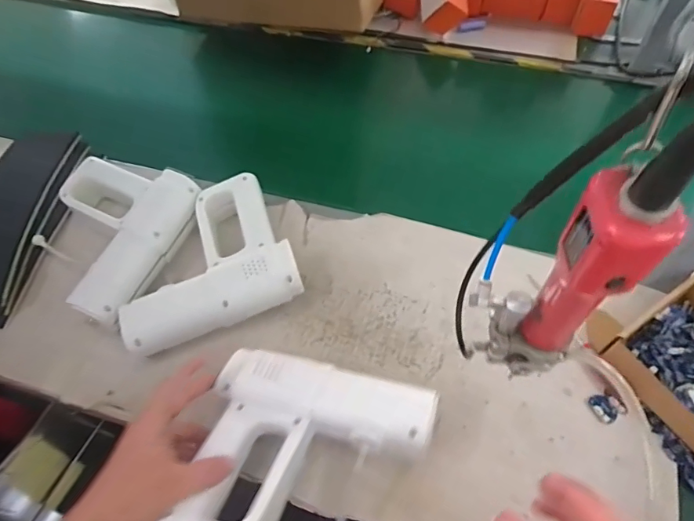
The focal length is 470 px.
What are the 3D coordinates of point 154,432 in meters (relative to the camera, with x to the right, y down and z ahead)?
(-0.160, 0.143, 0.387)

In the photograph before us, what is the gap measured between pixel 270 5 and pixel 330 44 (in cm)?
18.9

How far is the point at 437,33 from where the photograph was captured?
86.9cm

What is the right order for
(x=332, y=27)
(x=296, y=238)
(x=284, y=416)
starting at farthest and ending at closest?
(x=332, y=27) > (x=296, y=238) > (x=284, y=416)

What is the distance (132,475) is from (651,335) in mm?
532

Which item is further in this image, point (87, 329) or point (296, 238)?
point (296, 238)

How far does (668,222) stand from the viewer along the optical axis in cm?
19.3

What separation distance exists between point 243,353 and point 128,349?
0.149 m

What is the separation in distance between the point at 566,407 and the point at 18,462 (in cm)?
88.1

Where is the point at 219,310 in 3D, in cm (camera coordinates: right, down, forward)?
(-14.4, 5.6, 52.6)

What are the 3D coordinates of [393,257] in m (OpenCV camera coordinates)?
(0.059, -0.004, 0.597)

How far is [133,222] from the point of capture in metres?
0.583

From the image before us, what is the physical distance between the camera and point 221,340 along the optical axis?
21.52 inches

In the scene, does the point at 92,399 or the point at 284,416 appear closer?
the point at 284,416

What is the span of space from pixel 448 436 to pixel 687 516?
0.221 meters

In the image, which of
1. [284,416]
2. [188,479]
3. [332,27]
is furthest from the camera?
[332,27]

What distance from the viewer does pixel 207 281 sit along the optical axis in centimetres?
54.0

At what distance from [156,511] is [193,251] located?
33.3 centimetres

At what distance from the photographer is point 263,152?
1.079 metres

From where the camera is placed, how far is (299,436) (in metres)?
0.426

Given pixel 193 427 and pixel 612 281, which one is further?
pixel 193 427

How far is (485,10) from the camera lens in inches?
36.20

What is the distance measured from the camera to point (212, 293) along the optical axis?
528 millimetres
